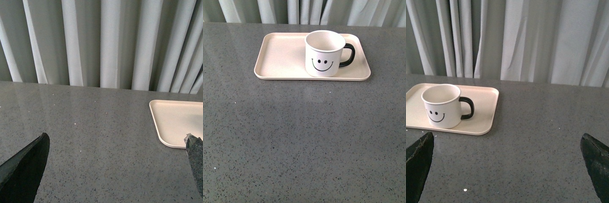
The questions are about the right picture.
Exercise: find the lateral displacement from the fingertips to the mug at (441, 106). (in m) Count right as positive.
-0.125
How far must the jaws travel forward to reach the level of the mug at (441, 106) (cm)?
26.2
